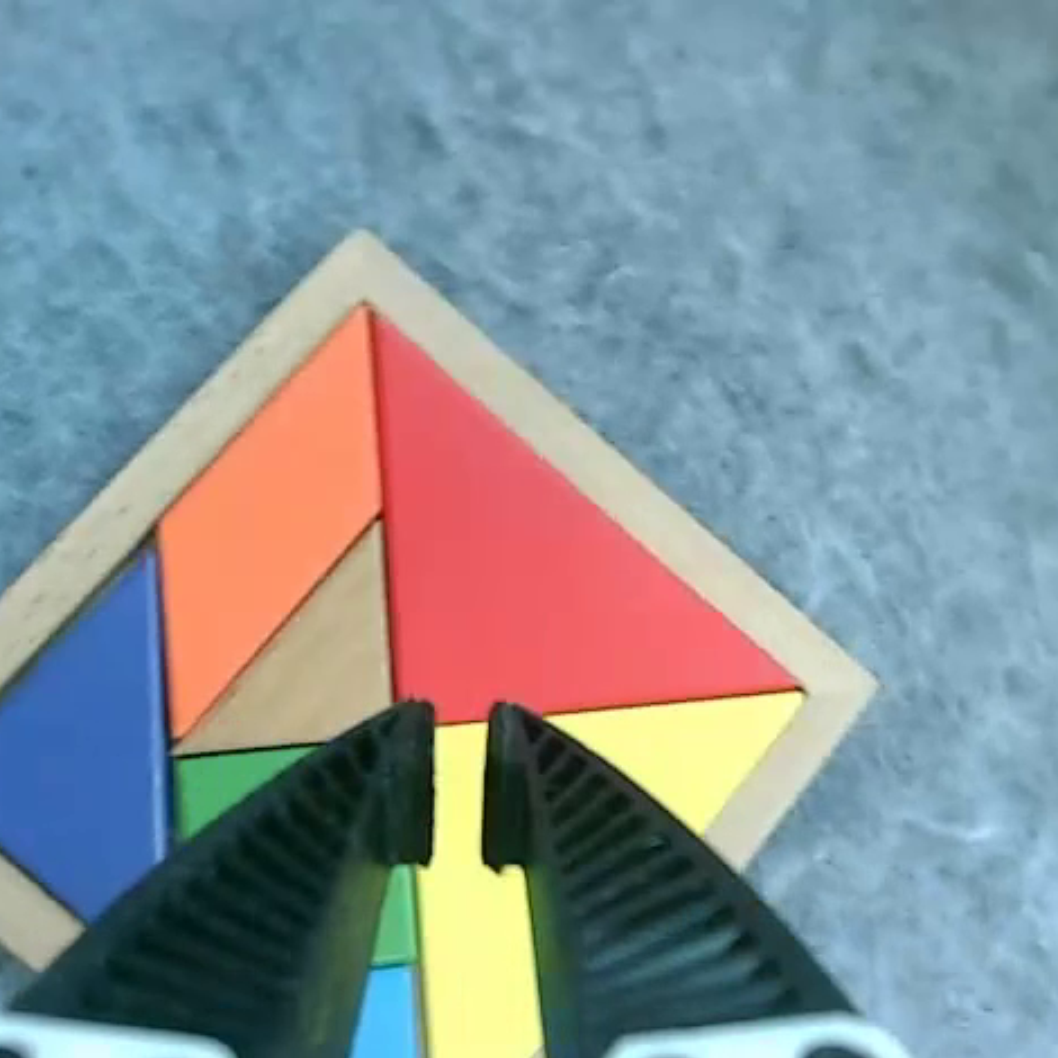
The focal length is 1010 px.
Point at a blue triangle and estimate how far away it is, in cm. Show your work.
Pixel: (57, 775)
Edges: (31, 662), (167, 787)
Apparent size = √((167 − 31)² + (787 − 662)²) = 185 px
Physical size ≈ 2.8 cm
Depth = focal length × physical size / apparent size = 1010 × 2.8 / 185 = 15.3 cm
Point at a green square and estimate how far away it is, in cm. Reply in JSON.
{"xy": [212, 782], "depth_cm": 15.5}
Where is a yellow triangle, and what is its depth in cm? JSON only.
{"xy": [687, 752], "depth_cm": 16.8}
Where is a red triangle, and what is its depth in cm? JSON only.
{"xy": [527, 602], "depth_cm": 16.6}
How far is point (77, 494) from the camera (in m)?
0.165
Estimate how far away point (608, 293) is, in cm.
18.3
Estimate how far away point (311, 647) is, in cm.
15.9
